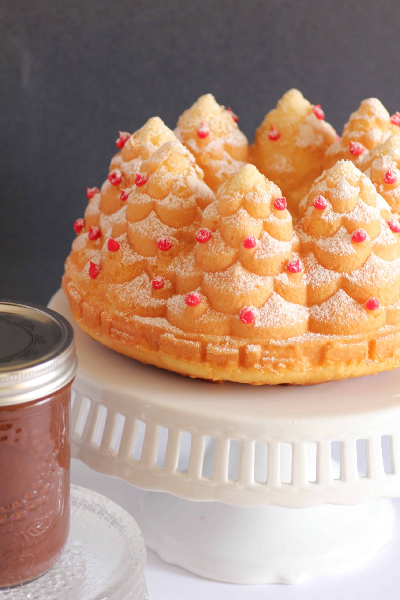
(1) Camera-to-cake stand base located at (263, 538) range?
A. 64 cm
B. 127 cm
C. 250 cm
Solution: A.
(2) For this photo, is the point at (202, 309) or the point at (15, 27) closer to the camera?
A. the point at (202, 309)
B. the point at (15, 27)
Solution: A.
(3) Is the point at (308, 134) or the point at (339, 417) the nearer one?
A. the point at (308, 134)
B. the point at (339, 417)
Solution: B.
(4) Can you measure the cake stand base located at (263, 538) to the point at (15, 27)?
A. 46 cm
B. 65 cm
C. 23 cm
D. 32 cm
Solution: A.
